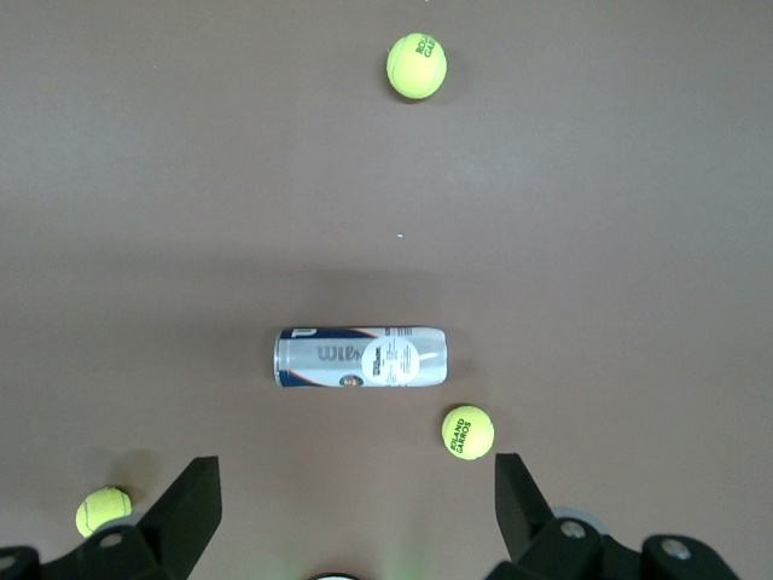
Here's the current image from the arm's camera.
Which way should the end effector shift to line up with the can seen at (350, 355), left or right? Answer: left
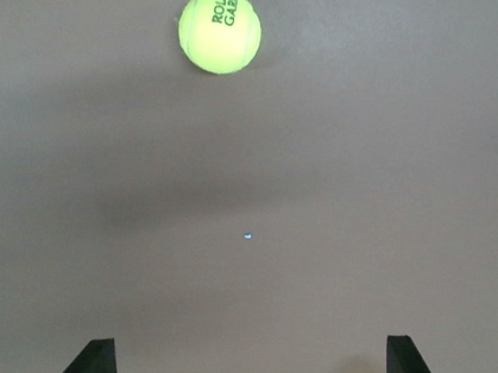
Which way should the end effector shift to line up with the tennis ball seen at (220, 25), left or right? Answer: left
